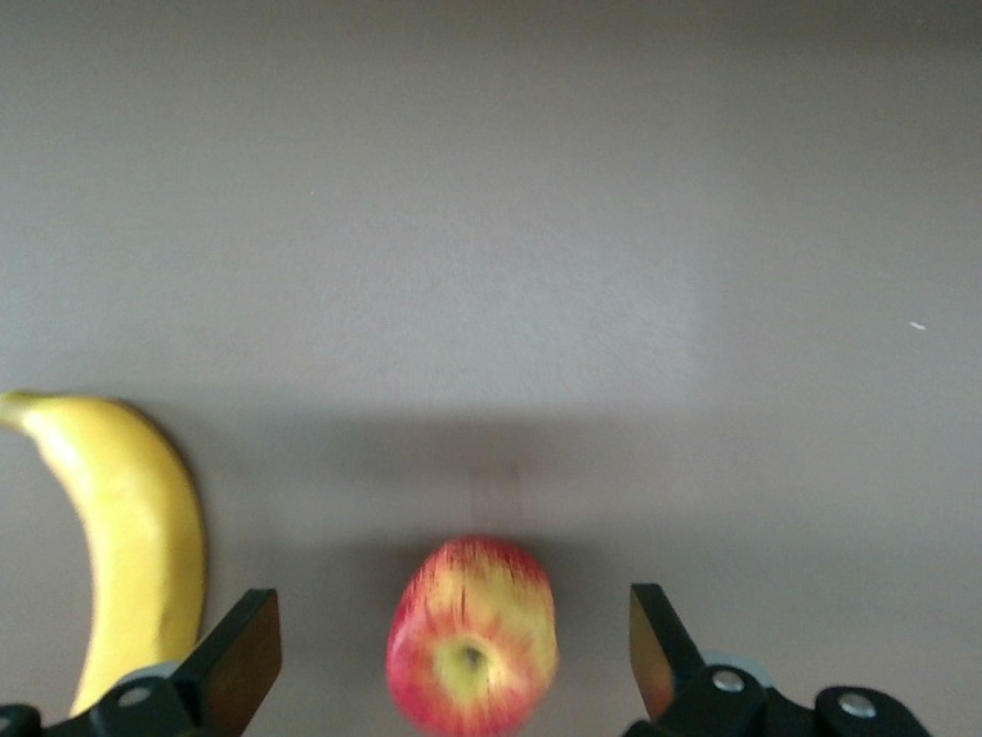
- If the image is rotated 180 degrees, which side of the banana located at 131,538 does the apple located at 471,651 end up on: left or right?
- left
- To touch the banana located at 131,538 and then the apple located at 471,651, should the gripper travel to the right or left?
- right
